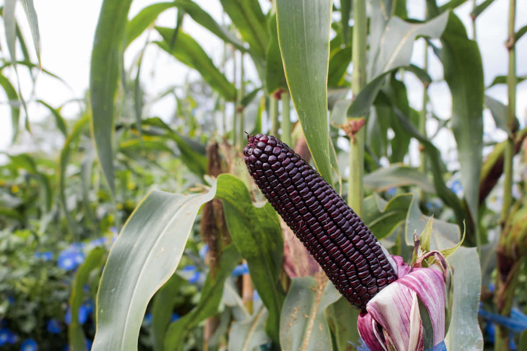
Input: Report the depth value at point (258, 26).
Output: Approximately 20.8 inches
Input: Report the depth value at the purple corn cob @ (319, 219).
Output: Approximately 12.2 inches
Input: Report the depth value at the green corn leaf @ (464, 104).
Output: Approximately 19.5 inches
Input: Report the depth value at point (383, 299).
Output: Approximately 11.4 inches
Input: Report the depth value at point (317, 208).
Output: Approximately 12.2 inches
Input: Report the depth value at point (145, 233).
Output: Approximately 13.2 inches
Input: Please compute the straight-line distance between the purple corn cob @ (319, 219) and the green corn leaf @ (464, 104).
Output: Approximately 11.8 inches
